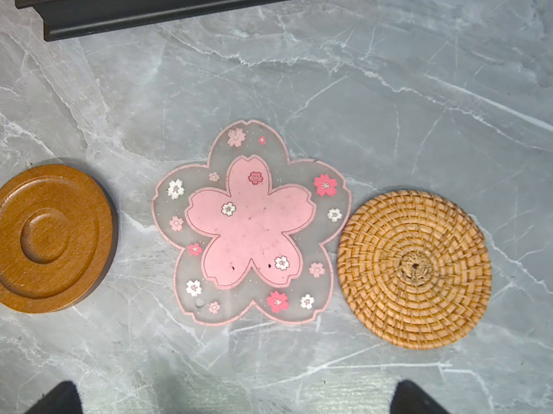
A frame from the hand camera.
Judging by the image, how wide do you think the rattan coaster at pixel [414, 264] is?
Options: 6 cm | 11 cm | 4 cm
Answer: 11 cm
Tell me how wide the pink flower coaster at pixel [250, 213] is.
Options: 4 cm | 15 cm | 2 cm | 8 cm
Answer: 15 cm
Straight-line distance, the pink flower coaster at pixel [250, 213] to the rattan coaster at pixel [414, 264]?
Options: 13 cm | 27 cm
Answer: 13 cm
